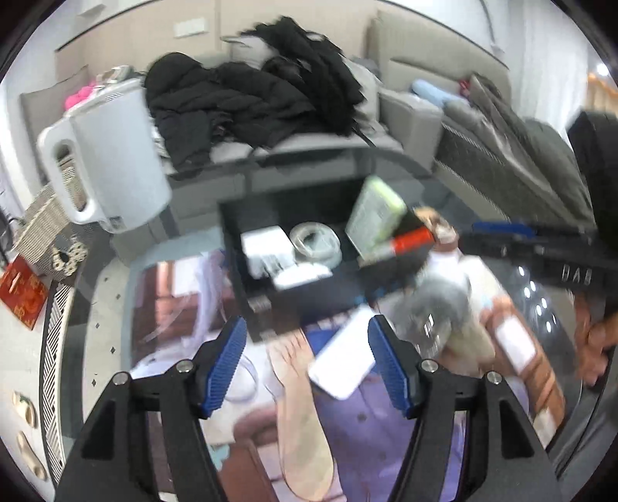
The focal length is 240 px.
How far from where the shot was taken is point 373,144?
77.5 centimetres

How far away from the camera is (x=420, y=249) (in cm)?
18.2

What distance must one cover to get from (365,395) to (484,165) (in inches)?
39.29

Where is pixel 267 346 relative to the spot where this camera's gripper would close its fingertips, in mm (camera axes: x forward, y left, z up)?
(60, 34, -42)

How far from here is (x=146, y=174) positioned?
0.930ft

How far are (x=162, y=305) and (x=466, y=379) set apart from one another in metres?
0.26

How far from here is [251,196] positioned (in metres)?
0.22

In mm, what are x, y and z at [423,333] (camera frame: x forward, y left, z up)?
(177, -99, -65)

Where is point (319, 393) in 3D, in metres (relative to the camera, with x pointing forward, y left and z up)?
(0.164, -0.010, -0.107)

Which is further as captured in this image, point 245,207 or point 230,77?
point 230,77

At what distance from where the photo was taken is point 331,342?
195 mm

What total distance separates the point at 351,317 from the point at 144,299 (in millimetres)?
218

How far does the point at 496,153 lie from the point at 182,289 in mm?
1044

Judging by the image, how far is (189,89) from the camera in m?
0.66

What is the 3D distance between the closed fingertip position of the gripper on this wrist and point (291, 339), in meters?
0.08

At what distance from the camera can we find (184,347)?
18.3 centimetres

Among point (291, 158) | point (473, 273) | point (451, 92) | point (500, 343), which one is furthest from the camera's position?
point (451, 92)

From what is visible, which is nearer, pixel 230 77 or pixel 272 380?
pixel 272 380

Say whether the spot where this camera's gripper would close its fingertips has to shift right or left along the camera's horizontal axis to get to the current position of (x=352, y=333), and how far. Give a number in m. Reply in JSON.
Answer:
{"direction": "right", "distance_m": 0.039}

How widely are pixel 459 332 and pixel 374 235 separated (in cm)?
13.7

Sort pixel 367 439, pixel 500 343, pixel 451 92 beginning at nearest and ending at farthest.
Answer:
1. pixel 367 439
2. pixel 500 343
3. pixel 451 92

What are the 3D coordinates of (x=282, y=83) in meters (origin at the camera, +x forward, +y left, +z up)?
(0.645, 0.084, 0.586)

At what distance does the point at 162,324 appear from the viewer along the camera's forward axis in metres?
0.20

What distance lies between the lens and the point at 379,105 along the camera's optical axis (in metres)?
0.84

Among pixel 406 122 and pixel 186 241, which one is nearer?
pixel 186 241

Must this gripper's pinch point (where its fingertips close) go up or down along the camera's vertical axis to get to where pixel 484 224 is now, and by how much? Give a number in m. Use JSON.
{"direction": "up", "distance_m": 0.057}

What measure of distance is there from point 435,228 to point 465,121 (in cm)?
84.1
